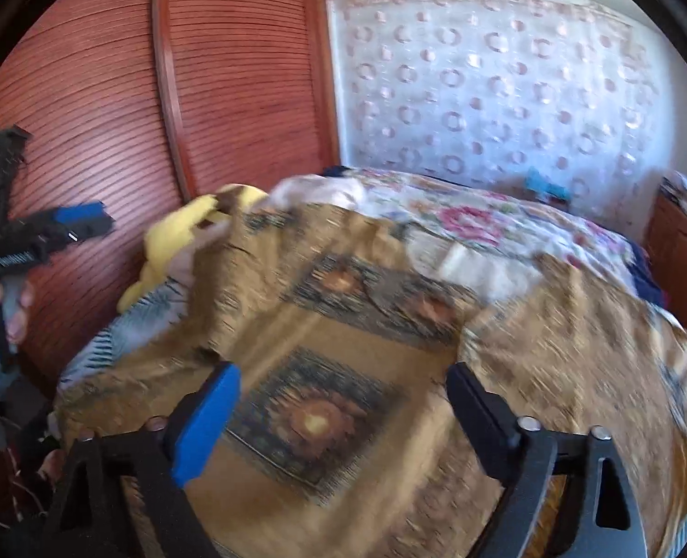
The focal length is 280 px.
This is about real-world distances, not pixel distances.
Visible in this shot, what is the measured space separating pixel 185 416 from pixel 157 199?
0.81 meters

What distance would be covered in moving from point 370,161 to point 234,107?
1468 millimetres

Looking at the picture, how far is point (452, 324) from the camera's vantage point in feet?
0.72

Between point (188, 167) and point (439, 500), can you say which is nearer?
point (439, 500)

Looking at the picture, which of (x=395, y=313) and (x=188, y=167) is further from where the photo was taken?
(x=188, y=167)

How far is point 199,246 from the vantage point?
339mm

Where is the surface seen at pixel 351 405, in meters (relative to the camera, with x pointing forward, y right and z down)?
(0.174, 0.005, 0.082)

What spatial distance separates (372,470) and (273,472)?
0.191ft

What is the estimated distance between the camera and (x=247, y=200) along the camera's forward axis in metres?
0.59

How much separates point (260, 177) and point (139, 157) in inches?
17.26

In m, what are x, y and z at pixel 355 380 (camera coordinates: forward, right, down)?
(0.190, 0.008, 0.070)

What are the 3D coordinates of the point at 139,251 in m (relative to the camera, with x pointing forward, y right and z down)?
(0.658, -0.574, -0.083)

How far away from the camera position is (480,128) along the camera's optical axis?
1.49 m

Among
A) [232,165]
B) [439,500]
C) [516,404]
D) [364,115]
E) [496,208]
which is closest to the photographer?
[439,500]

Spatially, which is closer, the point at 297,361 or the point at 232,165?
the point at 297,361

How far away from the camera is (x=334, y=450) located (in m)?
0.15

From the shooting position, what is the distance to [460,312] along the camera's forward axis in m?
0.23

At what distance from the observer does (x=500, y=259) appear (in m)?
0.29

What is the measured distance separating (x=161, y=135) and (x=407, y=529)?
2.989 ft

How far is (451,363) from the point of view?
0.610ft

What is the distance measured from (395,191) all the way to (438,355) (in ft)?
3.36

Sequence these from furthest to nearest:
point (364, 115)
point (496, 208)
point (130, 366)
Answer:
1. point (364, 115)
2. point (496, 208)
3. point (130, 366)

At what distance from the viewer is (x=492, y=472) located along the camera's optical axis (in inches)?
2.33
